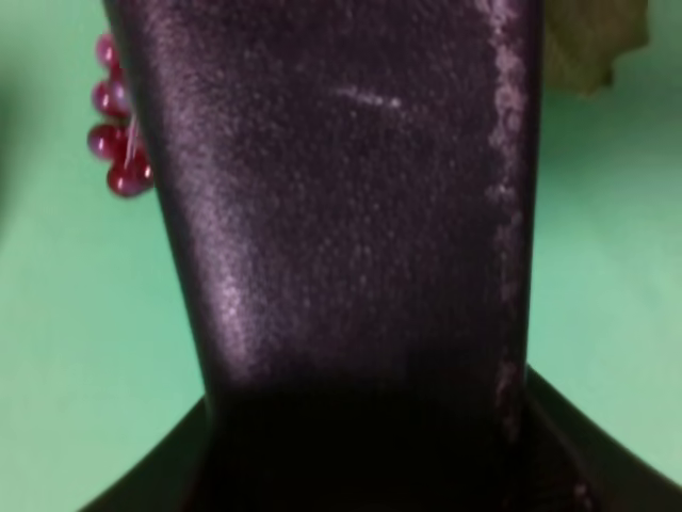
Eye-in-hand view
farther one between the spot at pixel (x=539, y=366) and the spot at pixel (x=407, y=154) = the spot at pixel (x=539, y=366)
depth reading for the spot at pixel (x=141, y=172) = 291 millimeters
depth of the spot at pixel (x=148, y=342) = 364 millimeters
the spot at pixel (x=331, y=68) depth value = 75 millimeters
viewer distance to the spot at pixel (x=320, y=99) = 76 millimeters
